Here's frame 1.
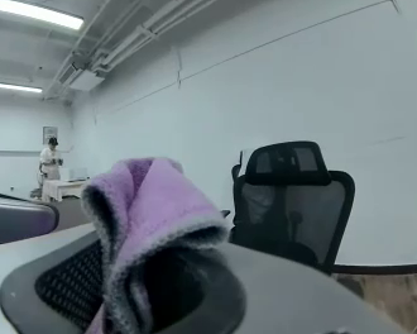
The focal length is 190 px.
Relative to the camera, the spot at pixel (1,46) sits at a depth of 1.63m.
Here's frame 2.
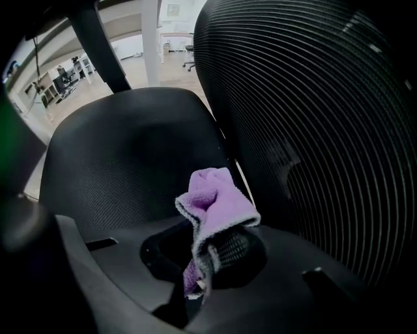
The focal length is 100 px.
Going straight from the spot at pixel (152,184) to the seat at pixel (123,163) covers 0.05m.
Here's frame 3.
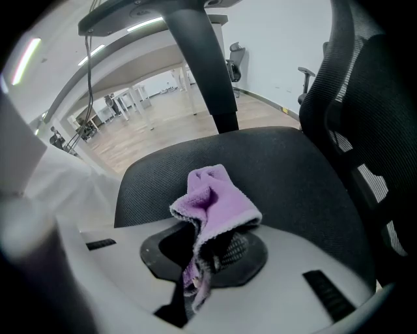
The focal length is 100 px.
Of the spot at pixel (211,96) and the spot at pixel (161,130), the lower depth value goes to the spot at pixel (211,96).
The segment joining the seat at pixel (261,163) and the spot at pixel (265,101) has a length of 1.90m.
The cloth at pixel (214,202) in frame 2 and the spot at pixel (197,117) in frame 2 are 0.15m apart.
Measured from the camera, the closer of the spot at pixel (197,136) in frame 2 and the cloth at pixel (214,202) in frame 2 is the cloth at pixel (214,202) in frame 2.
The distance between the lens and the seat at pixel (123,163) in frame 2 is 0.11m.
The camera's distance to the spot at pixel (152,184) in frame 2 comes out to 0.11m.
